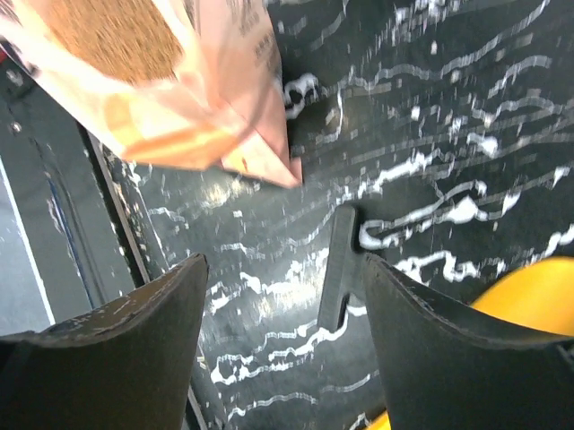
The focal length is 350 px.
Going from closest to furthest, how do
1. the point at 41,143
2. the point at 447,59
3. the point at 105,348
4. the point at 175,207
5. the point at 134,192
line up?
the point at 105,348
the point at 447,59
the point at 175,207
the point at 134,192
the point at 41,143

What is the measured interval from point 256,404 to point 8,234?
35.1cm

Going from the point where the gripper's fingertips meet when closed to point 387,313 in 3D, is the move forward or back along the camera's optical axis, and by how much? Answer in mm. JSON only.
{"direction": "back", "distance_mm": 39}

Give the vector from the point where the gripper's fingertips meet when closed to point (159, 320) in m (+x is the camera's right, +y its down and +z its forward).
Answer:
(-0.033, 0.007, -0.057)

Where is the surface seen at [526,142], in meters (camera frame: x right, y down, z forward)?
(0.161, -0.052, 0.238)

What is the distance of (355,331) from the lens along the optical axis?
277 mm

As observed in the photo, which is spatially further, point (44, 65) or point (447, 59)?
point (447, 59)

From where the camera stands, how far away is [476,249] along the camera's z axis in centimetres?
24.8

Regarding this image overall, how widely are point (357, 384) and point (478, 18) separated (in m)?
0.288

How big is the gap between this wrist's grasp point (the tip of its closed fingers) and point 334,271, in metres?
0.135

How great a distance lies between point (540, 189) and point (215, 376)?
0.987 ft

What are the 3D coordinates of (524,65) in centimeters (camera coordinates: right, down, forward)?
(16.0, -10.5, 23.8)

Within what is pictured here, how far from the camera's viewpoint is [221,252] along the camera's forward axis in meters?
0.318

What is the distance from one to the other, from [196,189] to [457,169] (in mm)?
221

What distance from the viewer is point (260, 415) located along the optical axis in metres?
0.305

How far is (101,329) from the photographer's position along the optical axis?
2.91 inches

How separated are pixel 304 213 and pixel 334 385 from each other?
14.2cm

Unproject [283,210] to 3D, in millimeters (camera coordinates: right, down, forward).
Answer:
(-6, -7, 297)

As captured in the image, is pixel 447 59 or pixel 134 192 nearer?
pixel 447 59

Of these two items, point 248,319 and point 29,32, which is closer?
point 29,32

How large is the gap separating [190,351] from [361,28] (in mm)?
265

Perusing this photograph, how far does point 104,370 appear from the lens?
0.065 metres

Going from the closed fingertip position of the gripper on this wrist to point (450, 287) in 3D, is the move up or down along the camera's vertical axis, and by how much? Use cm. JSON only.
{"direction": "down", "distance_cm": 3.0}

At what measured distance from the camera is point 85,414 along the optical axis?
0.207 ft

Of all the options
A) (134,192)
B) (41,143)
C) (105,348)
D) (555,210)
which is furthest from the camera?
(41,143)

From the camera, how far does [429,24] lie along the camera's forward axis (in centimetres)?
25.8

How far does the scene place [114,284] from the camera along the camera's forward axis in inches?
14.08
